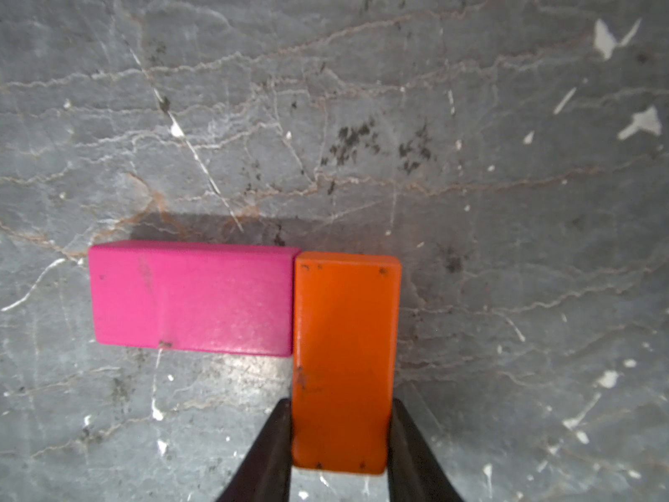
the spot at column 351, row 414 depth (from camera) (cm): 8.1
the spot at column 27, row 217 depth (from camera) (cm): 10.0
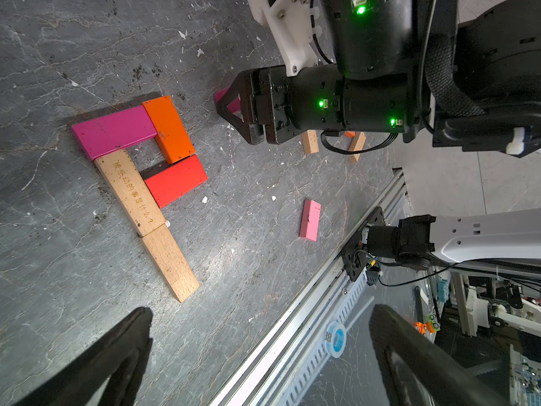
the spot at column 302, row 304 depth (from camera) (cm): 37.8
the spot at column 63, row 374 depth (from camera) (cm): 6.0
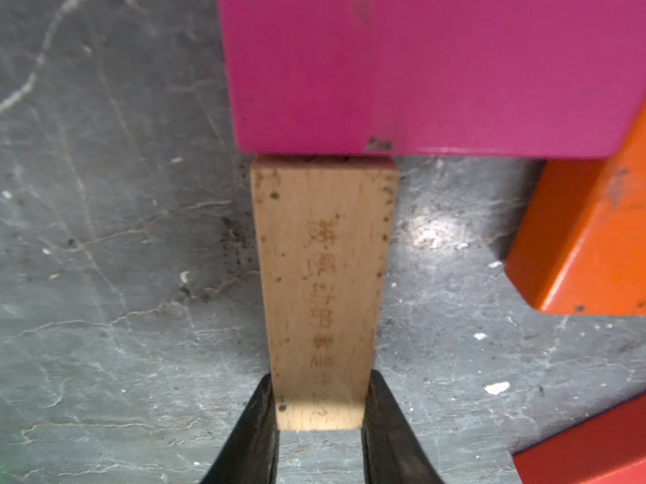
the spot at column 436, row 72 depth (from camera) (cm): 4.1
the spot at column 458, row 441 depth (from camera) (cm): 12.6
